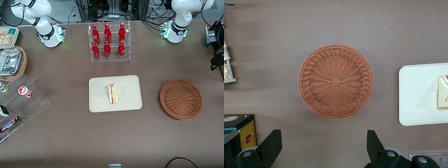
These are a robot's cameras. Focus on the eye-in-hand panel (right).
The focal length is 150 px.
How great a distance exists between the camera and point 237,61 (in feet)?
1.977

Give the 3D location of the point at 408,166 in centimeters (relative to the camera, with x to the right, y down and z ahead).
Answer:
(4.9, 5.6, 9.7)

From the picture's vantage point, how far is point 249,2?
57.2 centimetres

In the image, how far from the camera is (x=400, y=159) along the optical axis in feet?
0.327

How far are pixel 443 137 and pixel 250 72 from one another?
2.951ft

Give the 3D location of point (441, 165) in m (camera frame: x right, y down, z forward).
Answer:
(0.495, 0.383, 0.676)

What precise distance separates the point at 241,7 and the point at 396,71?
26.54 inches

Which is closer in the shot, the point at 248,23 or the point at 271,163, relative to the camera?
the point at 271,163

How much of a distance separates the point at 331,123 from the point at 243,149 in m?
0.353

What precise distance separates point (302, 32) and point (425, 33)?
502 mm

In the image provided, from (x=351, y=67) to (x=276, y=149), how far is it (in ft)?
1.617

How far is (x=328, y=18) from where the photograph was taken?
0.583m

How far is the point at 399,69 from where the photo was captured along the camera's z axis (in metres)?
0.614

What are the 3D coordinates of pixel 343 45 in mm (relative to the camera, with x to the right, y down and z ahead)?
(27, -144, 544)

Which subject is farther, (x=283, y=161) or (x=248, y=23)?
(x=283, y=161)

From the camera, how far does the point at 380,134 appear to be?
2.144ft

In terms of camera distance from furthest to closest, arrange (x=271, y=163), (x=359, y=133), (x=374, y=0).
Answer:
(x=359, y=133)
(x=374, y=0)
(x=271, y=163)

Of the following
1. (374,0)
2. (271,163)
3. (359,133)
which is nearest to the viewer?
(271,163)

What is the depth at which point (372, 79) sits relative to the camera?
0.561 meters

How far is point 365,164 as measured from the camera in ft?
2.207

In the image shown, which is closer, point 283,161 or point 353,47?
point 353,47

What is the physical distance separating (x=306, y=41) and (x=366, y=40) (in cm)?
24.4

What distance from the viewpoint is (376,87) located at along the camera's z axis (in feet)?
2.046
